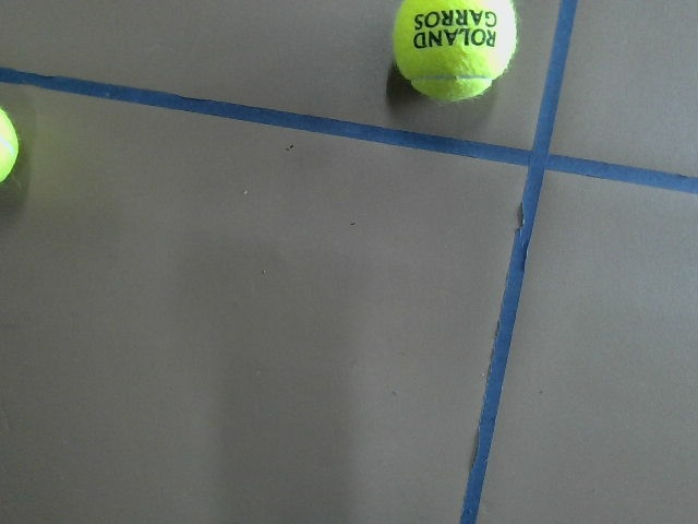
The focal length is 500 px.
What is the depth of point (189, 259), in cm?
34.3
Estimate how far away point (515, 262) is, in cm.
32.8
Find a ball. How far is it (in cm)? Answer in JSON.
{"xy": [454, 46], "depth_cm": 26.5}
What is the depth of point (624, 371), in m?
0.327
